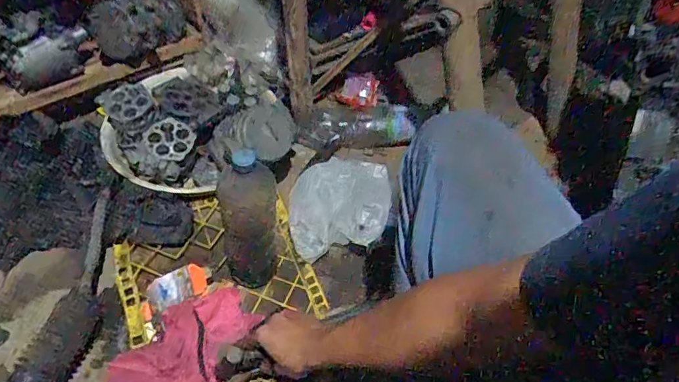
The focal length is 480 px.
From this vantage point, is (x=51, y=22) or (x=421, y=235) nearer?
(x=421, y=235)

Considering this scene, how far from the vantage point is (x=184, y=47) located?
3.339 feet

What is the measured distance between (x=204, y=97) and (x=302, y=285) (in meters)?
0.431

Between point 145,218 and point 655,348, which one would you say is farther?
point 145,218

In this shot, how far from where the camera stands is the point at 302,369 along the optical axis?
22.87 inches

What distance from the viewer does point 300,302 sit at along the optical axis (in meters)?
0.837

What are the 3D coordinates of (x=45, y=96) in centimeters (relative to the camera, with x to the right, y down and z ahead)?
(-59.2, -19.0, 94.9)

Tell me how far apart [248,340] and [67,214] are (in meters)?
0.444

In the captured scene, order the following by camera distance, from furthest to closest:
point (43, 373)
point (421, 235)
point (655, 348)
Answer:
point (43, 373), point (421, 235), point (655, 348)

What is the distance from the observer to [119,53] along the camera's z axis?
0.985 metres

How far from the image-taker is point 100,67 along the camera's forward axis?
1.004 m

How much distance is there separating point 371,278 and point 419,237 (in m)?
0.289

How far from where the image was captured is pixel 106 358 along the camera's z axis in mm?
744

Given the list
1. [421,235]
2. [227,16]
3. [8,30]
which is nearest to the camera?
[421,235]

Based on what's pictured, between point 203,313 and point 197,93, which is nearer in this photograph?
point 203,313

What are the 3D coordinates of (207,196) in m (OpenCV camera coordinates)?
(-0.253, 0.011, 0.909)

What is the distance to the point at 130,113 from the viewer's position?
3.037 ft

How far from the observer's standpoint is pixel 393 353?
1.847 ft

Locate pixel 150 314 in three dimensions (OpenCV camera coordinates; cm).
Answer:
(-31.4, 20.4, 78.8)

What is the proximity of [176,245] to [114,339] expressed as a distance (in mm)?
182

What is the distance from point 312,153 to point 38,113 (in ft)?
1.746

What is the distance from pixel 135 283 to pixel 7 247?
0.239m

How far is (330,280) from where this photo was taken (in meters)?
0.840
